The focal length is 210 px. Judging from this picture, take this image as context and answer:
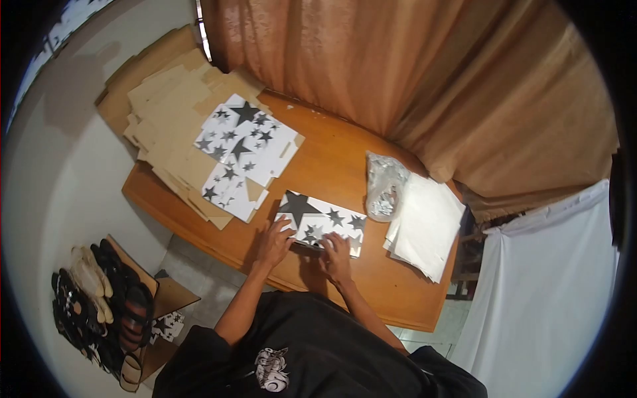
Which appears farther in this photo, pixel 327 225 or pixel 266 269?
pixel 327 225

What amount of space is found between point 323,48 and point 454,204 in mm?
884

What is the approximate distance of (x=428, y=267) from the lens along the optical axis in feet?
2.259

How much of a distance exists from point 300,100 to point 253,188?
0.472 m

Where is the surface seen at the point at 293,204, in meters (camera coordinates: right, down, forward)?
(-0.060, 0.013, 0.630)

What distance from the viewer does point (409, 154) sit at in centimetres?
90.1

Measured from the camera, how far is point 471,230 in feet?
4.681

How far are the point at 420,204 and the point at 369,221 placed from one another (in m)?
0.250

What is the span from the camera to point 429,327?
25.21 inches

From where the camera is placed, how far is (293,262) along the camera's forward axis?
2.198 feet

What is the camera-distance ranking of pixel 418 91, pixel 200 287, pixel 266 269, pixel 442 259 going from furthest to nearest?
1. pixel 200 287
2. pixel 442 259
3. pixel 418 91
4. pixel 266 269

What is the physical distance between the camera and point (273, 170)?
2.442 ft

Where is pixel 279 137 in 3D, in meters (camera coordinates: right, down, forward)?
(-0.129, -0.242, 0.769)

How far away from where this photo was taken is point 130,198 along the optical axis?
65.5cm

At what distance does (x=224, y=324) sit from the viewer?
0.340 metres

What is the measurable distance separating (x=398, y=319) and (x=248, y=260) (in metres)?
0.592

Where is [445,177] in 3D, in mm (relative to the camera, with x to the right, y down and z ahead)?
(640, -109, 834)

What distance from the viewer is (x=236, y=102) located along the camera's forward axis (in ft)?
2.339

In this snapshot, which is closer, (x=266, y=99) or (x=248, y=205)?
(x=248, y=205)

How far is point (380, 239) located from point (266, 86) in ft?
2.772

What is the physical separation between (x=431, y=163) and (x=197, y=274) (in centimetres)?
154.1

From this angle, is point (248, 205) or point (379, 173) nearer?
point (248, 205)

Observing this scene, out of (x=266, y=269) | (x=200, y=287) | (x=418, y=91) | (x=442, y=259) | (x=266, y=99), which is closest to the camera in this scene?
(x=266, y=269)
